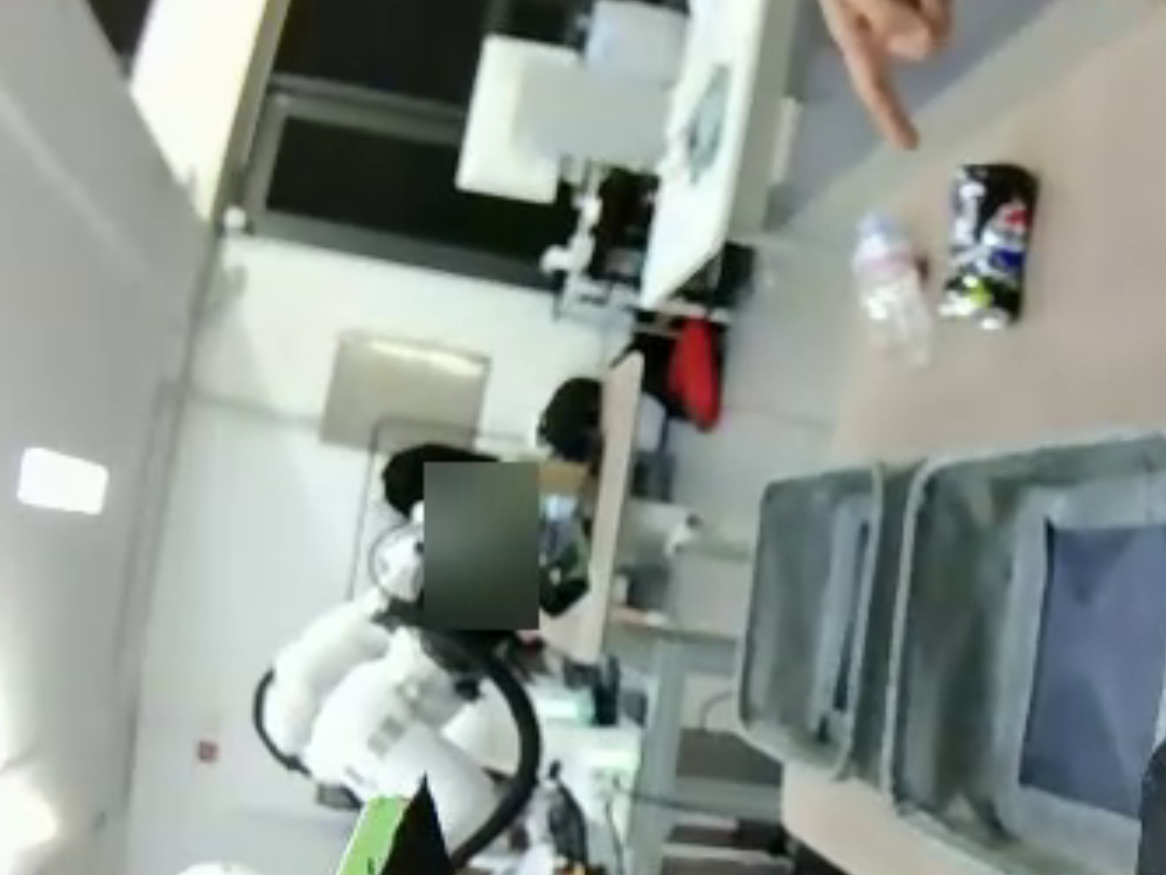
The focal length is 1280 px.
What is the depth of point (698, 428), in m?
5.251
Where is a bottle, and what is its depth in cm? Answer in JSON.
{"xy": [887, 274], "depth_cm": 103.6}
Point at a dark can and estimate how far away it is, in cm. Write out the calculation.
Location: (996, 197)
Edge pixels: (979, 322), (997, 166)
Size in pixels = sqrt((997 - 979)^2 + (322 - 166)^2) = 157 px
Physical size: about 11.2 cm
Depth = focal length * physical size / size in pixels = 1280 * 11.2 / 157 = 91.3 cm
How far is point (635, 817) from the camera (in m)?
2.388
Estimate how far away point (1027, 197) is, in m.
0.869
